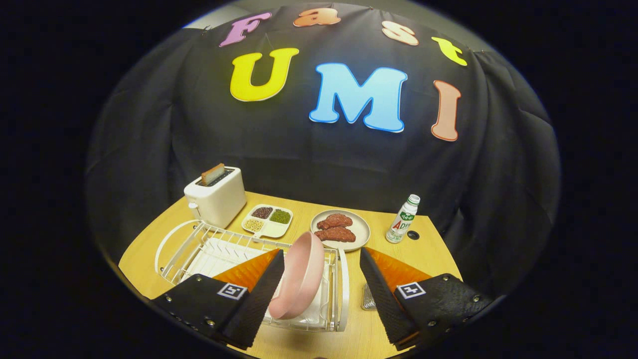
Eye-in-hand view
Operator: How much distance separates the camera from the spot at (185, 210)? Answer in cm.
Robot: 50.7 cm
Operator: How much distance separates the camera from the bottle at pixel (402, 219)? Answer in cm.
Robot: 43.9 cm
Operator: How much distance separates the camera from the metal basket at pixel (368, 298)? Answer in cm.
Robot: 27.1 cm
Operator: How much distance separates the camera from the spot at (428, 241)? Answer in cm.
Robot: 49.3 cm
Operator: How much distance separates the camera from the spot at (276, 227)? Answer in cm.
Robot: 49.9 cm
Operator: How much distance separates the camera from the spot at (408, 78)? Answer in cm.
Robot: 42.0 cm
